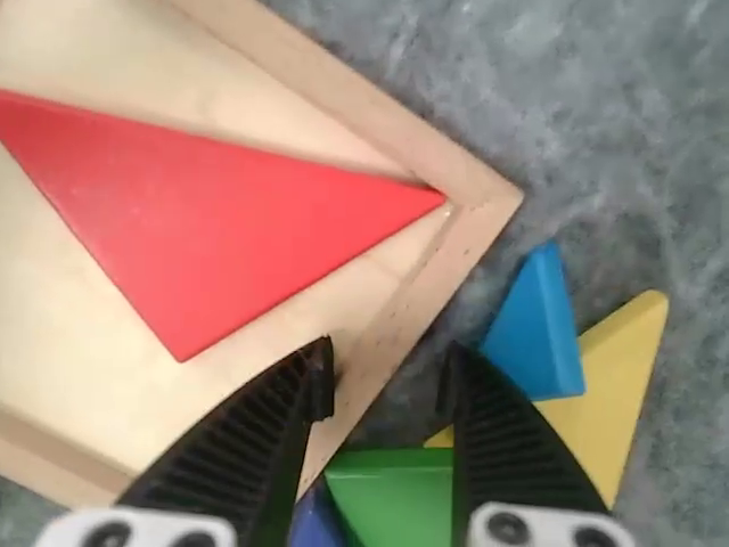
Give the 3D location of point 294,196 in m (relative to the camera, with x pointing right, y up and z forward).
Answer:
(-0.014, 0.015, 0.110)

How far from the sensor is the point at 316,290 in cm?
11.9

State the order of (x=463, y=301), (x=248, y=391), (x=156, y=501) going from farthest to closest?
1. (x=463, y=301)
2. (x=248, y=391)
3. (x=156, y=501)

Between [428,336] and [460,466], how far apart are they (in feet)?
0.137

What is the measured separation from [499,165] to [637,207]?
0.034 meters

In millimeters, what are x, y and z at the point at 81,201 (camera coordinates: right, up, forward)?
(-59, 14, 111)

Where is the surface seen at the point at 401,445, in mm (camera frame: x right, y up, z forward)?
(11, -45, 133)

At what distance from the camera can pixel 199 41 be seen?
0.107m

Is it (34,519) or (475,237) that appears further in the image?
(34,519)

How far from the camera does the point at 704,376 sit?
0.130 metres

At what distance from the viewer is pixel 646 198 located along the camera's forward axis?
0.387ft

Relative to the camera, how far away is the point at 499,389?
0.343 ft

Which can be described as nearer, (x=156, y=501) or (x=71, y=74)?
(x=156, y=501)

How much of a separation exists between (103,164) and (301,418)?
0.220 feet

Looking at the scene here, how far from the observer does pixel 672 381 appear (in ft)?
0.426

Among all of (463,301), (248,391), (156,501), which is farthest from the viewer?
(463,301)

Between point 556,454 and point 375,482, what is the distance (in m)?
0.049

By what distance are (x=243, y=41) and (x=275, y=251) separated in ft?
0.141

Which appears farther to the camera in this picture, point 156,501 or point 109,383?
point 109,383

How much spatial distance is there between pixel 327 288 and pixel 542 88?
64 mm

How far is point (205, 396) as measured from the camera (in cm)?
12.8

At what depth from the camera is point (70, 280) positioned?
0.120 metres

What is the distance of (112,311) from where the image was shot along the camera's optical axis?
0.400ft
